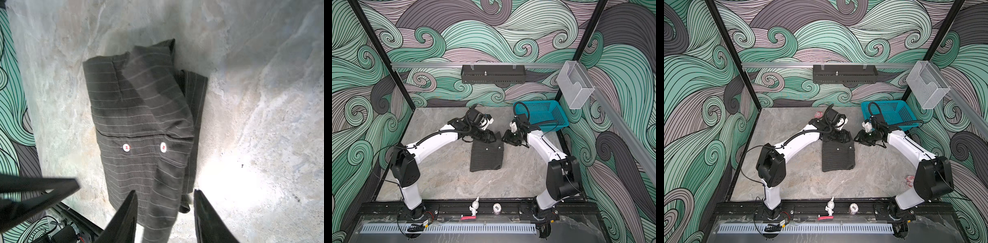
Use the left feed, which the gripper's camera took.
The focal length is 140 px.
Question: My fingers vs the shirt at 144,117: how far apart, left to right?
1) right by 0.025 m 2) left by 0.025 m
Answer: 2

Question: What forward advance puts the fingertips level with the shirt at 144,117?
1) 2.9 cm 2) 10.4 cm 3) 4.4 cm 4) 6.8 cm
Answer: 2

